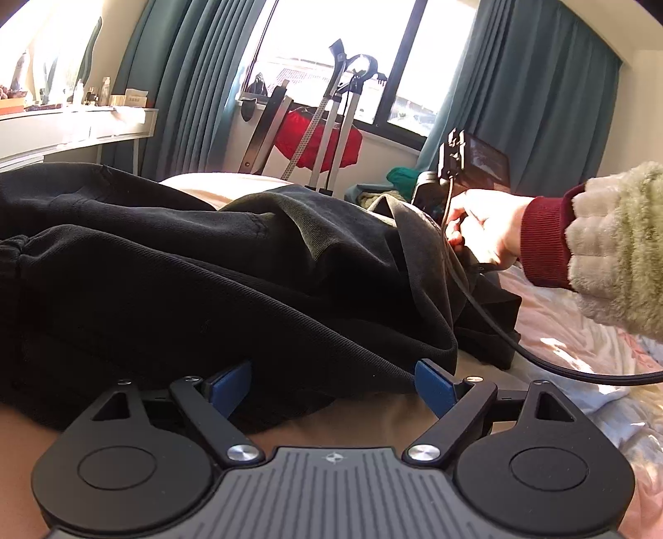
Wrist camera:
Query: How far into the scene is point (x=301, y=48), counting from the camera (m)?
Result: 1.49
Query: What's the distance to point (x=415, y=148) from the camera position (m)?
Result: 1.64
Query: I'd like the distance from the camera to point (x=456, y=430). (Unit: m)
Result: 0.07
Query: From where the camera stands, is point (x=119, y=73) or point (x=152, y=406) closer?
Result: point (x=152, y=406)
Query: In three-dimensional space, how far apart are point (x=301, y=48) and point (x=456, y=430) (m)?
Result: 2.09
